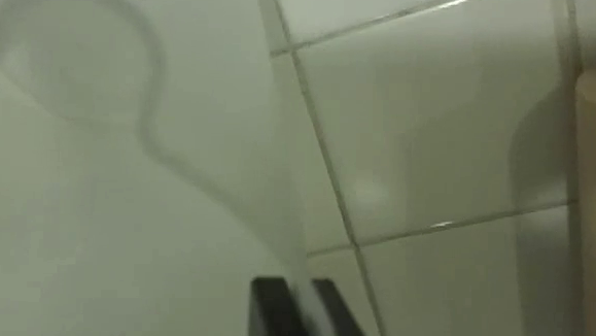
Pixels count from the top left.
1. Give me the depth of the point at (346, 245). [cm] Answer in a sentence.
It's about 40.1 centimetres away.
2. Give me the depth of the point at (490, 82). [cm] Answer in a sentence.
It's about 35.7 centimetres away.
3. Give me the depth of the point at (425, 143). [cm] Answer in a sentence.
It's about 37.2 centimetres away.
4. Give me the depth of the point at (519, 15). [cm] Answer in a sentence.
It's about 34.2 centimetres away.
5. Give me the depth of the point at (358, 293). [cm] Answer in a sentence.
It's about 41.5 centimetres away.
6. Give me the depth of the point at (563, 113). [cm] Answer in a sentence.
It's about 36.2 centimetres away.
